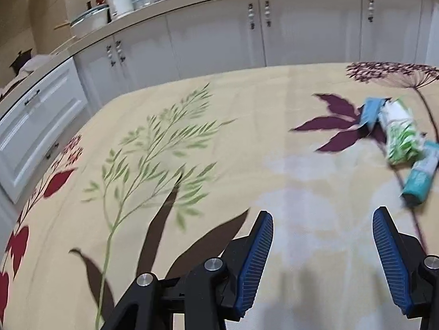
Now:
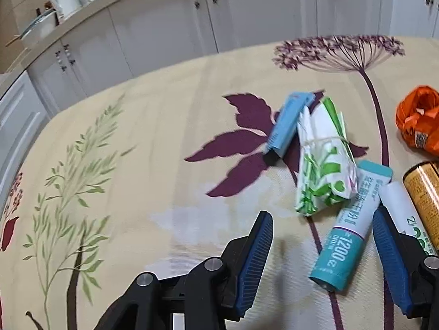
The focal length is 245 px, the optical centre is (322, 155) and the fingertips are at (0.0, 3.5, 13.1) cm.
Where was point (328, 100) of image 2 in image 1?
[399, 99]
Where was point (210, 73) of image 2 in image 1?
[296, 77]
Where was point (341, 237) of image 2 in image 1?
[419, 173]
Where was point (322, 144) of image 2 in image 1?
[401, 122]
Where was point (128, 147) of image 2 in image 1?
[230, 119]
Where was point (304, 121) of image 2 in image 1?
[387, 109]
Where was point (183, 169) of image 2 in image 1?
[290, 135]
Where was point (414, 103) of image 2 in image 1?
out of view
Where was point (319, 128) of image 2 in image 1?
[397, 114]
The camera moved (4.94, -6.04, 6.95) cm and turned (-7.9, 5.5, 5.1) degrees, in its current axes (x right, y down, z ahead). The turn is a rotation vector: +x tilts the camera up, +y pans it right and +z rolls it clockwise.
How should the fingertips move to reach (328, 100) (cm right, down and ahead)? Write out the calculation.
Same point in image 1: (399, 99)
Lens distortion: too large to triangulate
Depth by eye ≈ 18.3 cm
Right of the camera = (x - centre x) * depth / focal length = (328 - 322) * 18.3 / 245 = 0.4 cm
Down from the camera = (y - centre y) * depth / focal length = (100 - 155) * 18.3 / 245 = -4.1 cm
Offset = (right, down, depth) - fingertips = (0.4, -4.1, 18.3) - (0.0, 3.5, 13.1) = (0.4, -7.6, 5.2) cm
Is that point where the fingertips would close? no
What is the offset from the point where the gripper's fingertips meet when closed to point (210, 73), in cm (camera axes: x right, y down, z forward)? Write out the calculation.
Same point in image 1: (296, 77)
Lens distortion: too large to triangulate
Depth by eye ≈ 26.3 cm
Right of the camera ≈ -13.6 cm
Down from the camera ≈ -10.0 cm
Offset = (right, down, depth) - fingertips = (-13.6, -10.0, 26.3) - (0.0, 3.5, 13.1) = (-13.6, -13.5, 13.2) cm
Is that point where the fingertips would close? no
